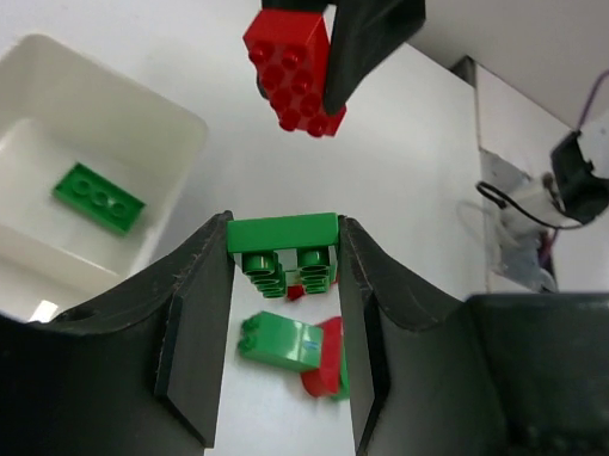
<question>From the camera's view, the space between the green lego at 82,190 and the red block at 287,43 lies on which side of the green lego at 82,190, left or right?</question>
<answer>right</answer>
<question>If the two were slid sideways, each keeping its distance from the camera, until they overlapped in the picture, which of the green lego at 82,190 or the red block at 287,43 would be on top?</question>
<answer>the red block</answer>
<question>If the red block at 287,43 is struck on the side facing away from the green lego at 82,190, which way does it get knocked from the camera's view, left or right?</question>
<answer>left</answer>
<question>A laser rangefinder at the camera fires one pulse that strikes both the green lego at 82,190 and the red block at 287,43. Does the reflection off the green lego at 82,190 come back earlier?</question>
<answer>no</answer>
